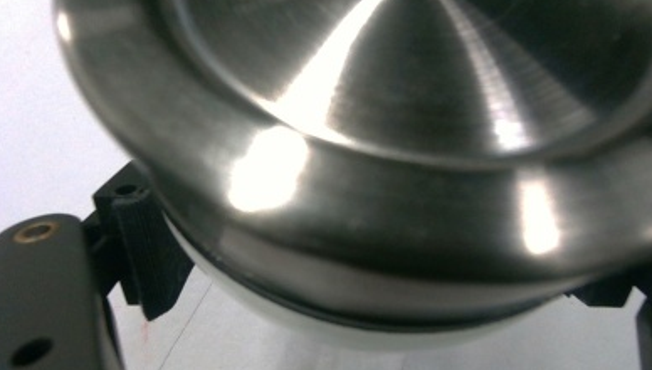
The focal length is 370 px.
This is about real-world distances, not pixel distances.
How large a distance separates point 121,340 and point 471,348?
152 mm

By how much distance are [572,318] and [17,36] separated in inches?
15.07

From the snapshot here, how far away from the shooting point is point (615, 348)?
14.5 cm

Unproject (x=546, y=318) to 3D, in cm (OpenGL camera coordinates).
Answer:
(9.4, -5.7, -15.3)

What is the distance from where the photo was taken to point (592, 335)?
148 mm

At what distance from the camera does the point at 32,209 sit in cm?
20.1

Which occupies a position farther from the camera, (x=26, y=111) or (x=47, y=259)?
(x=26, y=111)

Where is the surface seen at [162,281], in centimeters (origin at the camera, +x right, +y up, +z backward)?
(-3.7, -2.2, -8.4)

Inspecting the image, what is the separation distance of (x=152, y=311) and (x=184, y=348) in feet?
0.30

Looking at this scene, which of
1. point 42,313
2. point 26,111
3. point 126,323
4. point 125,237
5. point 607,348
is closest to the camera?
point 42,313

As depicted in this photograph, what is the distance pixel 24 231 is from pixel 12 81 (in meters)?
0.24

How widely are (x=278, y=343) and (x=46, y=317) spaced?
4.59 inches

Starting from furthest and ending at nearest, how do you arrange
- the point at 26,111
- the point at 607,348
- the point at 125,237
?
the point at 26,111 > the point at 607,348 > the point at 125,237

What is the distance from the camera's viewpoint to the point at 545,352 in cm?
14.7

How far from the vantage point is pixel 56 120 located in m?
0.23

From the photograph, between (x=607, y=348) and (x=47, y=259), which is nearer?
(x=47, y=259)

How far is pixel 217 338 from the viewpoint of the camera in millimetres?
162

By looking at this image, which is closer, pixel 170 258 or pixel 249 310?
pixel 170 258

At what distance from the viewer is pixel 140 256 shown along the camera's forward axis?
0.08 metres

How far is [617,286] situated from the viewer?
0.07 meters

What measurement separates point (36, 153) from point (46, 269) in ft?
0.66

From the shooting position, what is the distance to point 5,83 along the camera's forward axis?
0.806ft

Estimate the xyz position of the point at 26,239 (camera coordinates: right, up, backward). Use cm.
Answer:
(-5.7, -1.0, -7.0)
